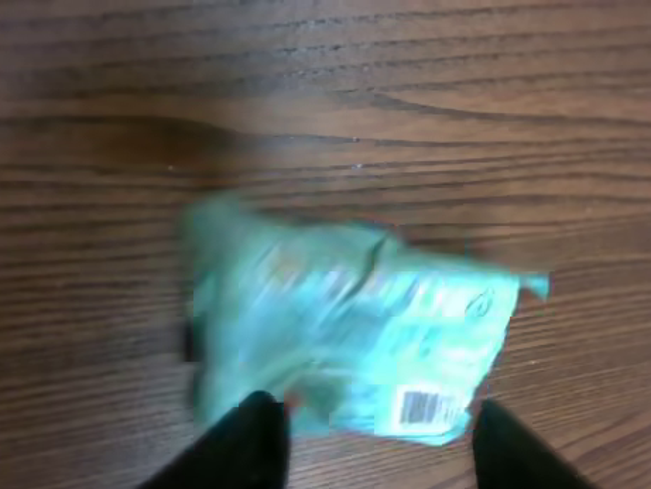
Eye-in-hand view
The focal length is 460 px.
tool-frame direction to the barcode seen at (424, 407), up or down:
Down.
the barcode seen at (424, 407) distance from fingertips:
0.078 meters.
